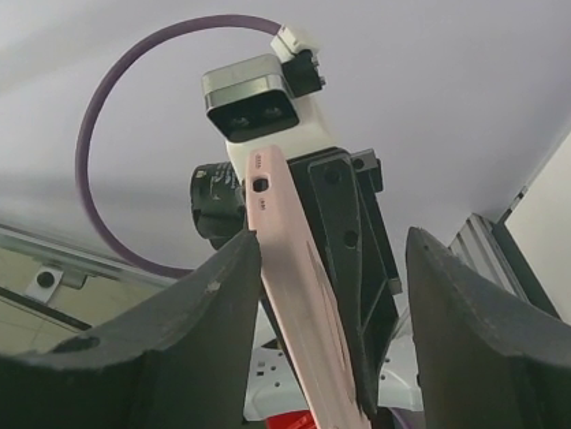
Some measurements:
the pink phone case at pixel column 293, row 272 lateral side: left
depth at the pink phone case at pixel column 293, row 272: 16.3 cm
